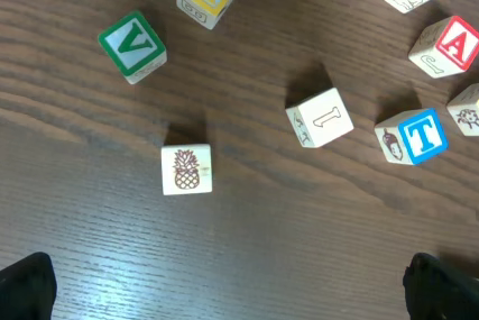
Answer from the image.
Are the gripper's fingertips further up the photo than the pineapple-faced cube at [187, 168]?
No.
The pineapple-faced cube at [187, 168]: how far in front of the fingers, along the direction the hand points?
12.4 centimeters.
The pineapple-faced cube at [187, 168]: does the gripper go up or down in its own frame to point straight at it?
Down.
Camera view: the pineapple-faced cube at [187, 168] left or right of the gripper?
Left.
